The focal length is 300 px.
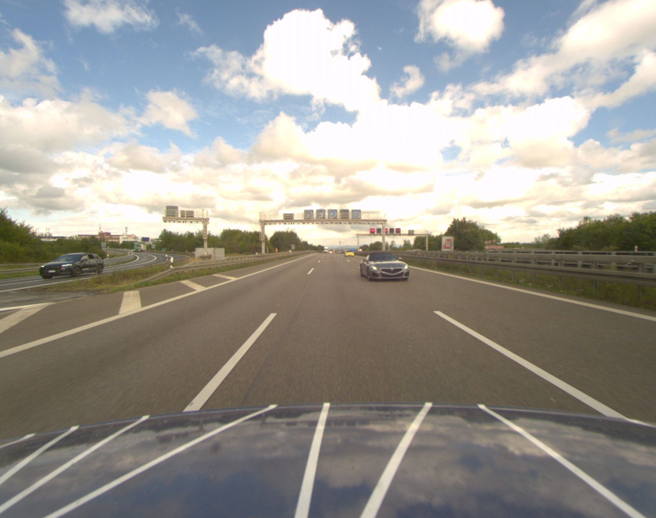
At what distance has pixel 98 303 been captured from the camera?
10.8 m

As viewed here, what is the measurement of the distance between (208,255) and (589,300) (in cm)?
4154

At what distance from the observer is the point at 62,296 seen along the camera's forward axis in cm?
1225

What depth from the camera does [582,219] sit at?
250 feet

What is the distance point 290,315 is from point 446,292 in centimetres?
607

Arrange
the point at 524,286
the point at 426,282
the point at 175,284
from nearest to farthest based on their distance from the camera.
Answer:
1. the point at 524,286
2. the point at 426,282
3. the point at 175,284

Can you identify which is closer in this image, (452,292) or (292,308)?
(292,308)

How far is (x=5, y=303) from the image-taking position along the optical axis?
1096 cm

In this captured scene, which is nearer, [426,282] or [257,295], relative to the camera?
[257,295]

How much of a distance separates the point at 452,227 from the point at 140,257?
77193mm

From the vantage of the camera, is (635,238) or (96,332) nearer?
(96,332)

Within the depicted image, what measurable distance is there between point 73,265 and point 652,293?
27.5 m

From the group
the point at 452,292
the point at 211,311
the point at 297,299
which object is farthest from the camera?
the point at 452,292

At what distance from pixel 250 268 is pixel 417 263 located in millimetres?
15855

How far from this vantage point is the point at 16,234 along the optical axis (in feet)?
187

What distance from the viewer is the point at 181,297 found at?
11.4 m

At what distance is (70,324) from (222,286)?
726 centimetres

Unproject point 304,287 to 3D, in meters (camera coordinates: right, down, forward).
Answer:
(-1.06, 1.23, 13.28)

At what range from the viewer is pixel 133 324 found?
24.0 feet

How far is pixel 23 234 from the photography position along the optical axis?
2292 inches

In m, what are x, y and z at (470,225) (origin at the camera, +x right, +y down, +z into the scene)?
(34.61, -8.21, 73.12)

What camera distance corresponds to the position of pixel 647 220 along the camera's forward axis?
53220 mm

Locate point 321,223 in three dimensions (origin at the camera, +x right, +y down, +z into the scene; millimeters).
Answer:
(-1000, -5778, 48529)
